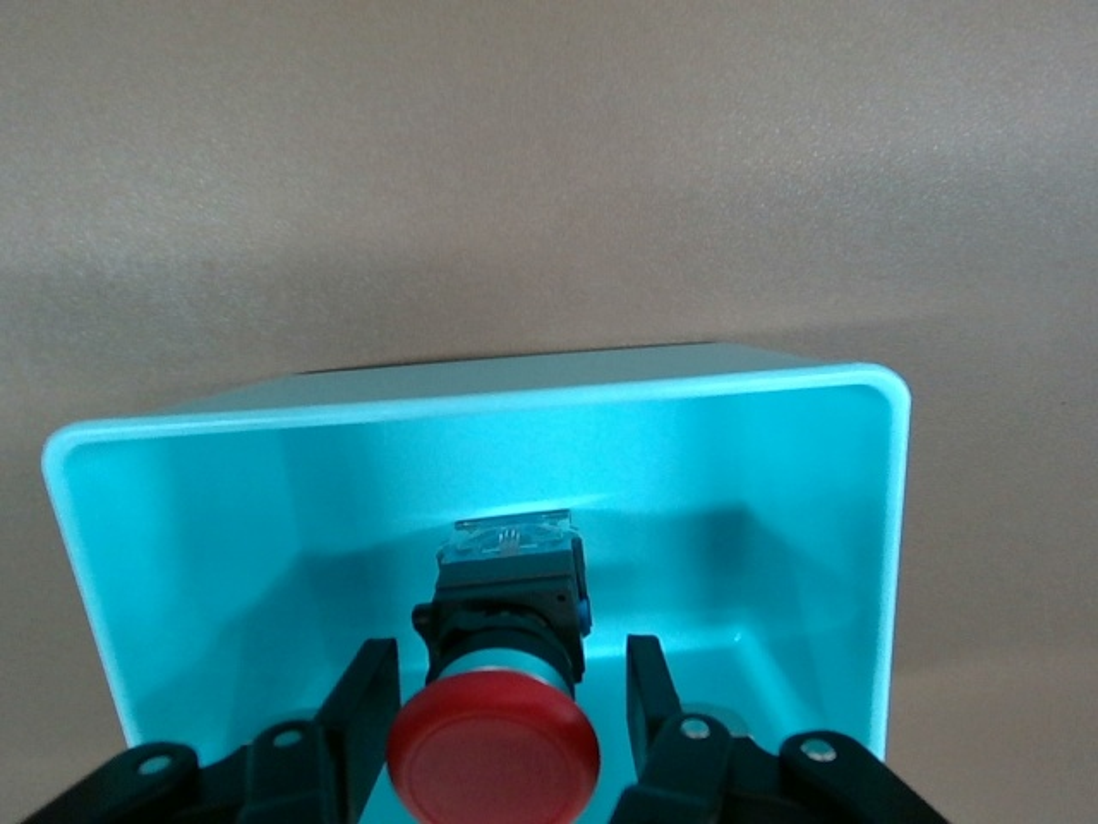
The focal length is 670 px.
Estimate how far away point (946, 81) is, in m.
0.16
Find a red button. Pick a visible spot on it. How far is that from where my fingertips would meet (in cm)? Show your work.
Where the fingertips would meet: pixel (512, 671), depth ≈ 16.4 cm
Red button: pixel (489, 747), depth ≈ 11.2 cm
Forward = object depth - fingertip depth = 11.2 - 16.4 = -5.2 cm
Right of the fingertips ≈ -0.1 cm
Down from the fingertips ≈ -0.7 cm
Total distance = √(forward² + right² + down²) = √((-5.2)² + (-0.1)² + (-0.7)²) = 5.2 cm
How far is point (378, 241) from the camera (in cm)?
16.8
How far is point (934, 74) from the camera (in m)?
0.16
